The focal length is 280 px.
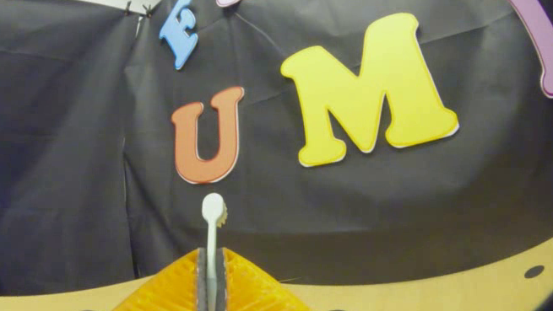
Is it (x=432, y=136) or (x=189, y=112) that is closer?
(x=432, y=136)

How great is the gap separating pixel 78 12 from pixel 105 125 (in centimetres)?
78.7

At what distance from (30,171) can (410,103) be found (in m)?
1.343

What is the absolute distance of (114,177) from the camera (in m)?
1.131

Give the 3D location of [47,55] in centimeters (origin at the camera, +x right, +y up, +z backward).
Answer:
(-109.3, 54.4, -88.0)

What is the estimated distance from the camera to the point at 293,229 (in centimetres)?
65.9

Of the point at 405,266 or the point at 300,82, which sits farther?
the point at 300,82

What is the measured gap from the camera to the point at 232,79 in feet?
2.811

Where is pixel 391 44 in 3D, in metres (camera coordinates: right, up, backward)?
(0.286, 0.279, -0.549)

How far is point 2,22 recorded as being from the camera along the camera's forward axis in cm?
62.5

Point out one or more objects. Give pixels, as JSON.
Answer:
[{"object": "toothbrush", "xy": [213, 238]}]

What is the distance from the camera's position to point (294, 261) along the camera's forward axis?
642 mm

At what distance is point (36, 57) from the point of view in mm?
829

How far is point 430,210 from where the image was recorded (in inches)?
19.18

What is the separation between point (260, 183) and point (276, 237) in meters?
0.175

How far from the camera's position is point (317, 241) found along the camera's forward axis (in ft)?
2.032

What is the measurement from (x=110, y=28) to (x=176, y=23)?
497 mm

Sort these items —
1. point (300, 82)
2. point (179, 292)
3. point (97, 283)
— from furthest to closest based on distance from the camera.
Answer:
point (97, 283) → point (300, 82) → point (179, 292)
